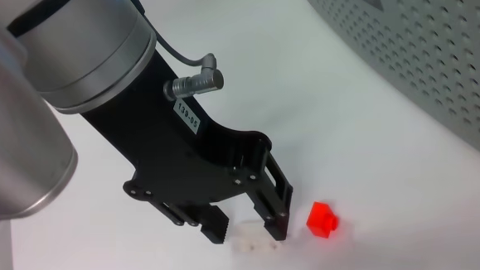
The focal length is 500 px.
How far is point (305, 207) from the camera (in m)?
0.323
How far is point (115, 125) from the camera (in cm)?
22.3
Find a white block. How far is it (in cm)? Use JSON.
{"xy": [253, 238], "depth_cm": 32.3}
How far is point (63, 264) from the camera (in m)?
0.383
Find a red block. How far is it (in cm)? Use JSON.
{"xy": [322, 219], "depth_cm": 29.8}
